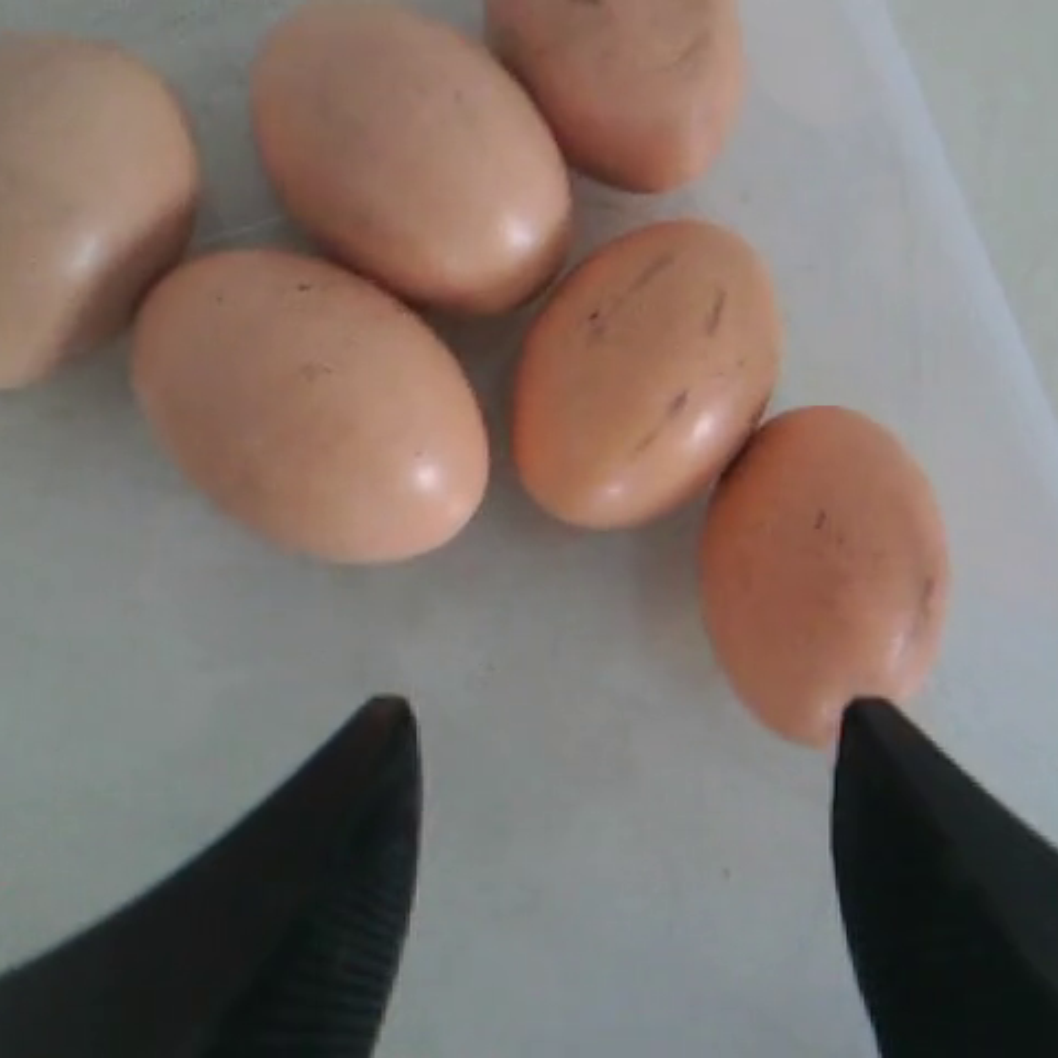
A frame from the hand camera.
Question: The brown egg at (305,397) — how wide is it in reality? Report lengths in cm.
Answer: 5.5 centimetres.

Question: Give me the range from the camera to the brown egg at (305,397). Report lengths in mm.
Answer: 154 millimetres.

